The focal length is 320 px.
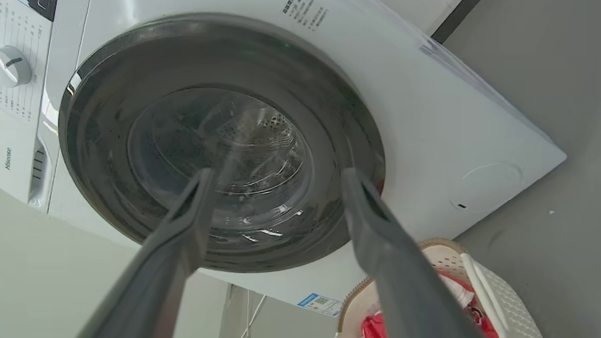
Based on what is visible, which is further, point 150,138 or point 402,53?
point 150,138

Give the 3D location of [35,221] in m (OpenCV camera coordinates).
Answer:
(-0.979, 0.197, 1.097)

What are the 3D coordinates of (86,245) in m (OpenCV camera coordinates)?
(-0.810, 0.291, 1.147)

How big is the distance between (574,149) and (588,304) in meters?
0.244

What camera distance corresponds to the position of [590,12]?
2.017ft

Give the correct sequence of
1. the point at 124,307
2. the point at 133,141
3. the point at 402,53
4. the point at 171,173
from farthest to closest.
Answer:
1. the point at 171,173
2. the point at 133,141
3. the point at 402,53
4. the point at 124,307

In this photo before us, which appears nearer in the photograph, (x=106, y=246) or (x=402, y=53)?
(x=402, y=53)

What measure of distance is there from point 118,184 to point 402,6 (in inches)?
33.79

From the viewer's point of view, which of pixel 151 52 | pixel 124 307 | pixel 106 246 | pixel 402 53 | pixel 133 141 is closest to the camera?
pixel 124 307

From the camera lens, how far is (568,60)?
2.034 ft

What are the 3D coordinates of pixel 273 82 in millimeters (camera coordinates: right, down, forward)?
(-33, -104, 379)

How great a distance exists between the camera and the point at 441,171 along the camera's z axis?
1.713 feet

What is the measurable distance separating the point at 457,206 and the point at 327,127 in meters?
0.307

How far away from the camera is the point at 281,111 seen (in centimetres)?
42.7

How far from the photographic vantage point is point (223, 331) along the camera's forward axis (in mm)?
1363

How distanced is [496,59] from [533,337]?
61.4 centimetres

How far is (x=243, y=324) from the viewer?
1.400 m

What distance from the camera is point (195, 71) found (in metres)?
0.375

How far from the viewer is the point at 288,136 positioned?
0.513 m

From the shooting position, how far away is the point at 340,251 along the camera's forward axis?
644 mm

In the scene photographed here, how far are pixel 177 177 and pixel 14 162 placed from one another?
277 mm

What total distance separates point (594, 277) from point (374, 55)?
42.6 cm

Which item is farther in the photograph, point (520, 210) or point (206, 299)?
point (206, 299)
